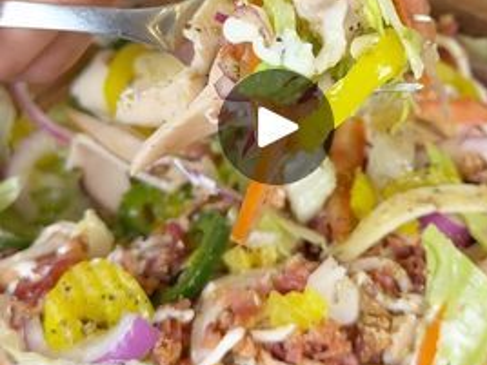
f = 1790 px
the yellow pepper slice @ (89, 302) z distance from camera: 51.9 cm.
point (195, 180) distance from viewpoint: 56.3 cm.
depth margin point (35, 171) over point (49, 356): 7.7 cm.
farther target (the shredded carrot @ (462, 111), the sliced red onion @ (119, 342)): The shredded carrot.
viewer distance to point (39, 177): 58.6 cm.
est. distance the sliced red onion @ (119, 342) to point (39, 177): 9.7 cm.
